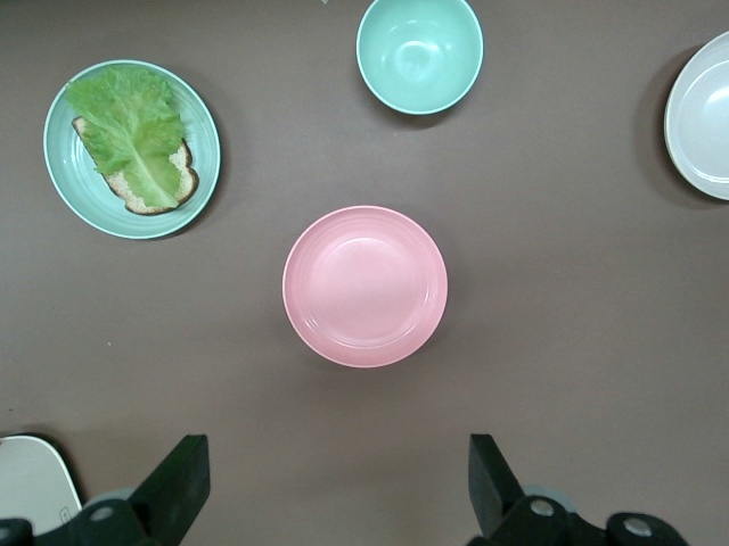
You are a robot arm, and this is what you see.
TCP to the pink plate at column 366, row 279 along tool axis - 38.9 cm.
